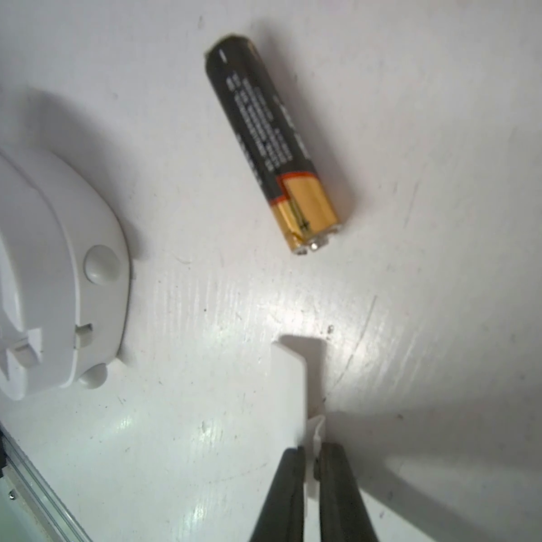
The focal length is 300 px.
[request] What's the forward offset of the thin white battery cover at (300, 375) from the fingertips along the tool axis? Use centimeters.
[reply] 0.6 centimeters forward.
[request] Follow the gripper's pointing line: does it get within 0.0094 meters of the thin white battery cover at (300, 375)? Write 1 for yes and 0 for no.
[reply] 0
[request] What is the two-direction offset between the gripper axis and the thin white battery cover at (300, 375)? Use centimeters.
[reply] 0.1 centimeters right, 2.3 centimeters up.
